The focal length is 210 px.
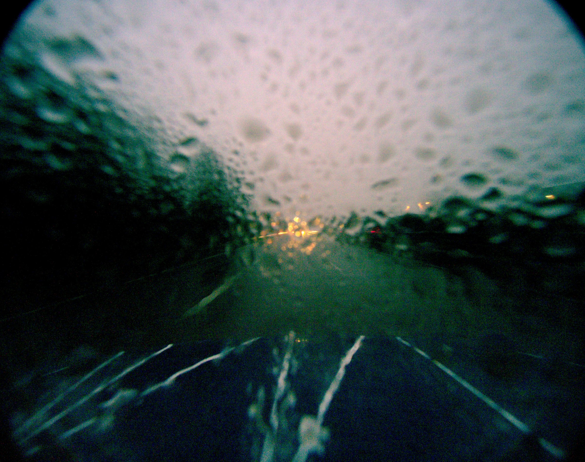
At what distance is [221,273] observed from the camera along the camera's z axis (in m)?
8.58

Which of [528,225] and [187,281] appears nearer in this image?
[187,281]

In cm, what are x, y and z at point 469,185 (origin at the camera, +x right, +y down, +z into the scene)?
(2152, -578, 2516)

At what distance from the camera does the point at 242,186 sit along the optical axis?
110ft

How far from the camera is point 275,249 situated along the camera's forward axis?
1875 cm

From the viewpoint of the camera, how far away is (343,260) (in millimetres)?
10934

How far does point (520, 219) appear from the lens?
60.5 feet

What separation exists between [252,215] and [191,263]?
134 feet

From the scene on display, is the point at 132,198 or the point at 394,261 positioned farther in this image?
the point at 132,198

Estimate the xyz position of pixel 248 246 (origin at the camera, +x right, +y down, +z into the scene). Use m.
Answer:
(-5.54, 1.57, 25.02)

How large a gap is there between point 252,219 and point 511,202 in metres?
44.7

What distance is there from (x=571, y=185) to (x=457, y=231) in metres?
57.1

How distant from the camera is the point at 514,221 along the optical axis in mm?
18940

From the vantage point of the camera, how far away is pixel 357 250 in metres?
15.1

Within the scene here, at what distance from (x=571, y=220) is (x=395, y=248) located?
14.1 meters

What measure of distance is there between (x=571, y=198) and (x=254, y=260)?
3292 inches

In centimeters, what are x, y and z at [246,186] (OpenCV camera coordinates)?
(-783, -771, 3406)

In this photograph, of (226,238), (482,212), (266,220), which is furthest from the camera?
(266,220)

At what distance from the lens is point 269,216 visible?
7782cm

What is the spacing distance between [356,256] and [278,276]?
611 centimetres

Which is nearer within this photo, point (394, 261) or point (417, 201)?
point (394, 261)

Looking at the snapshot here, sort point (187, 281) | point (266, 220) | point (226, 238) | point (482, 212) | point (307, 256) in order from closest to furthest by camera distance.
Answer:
point (187, 281)
point (307, 256)
point (482, 212)
point (226, 238)
point (266, 220)

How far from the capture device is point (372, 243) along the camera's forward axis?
61.6 ft
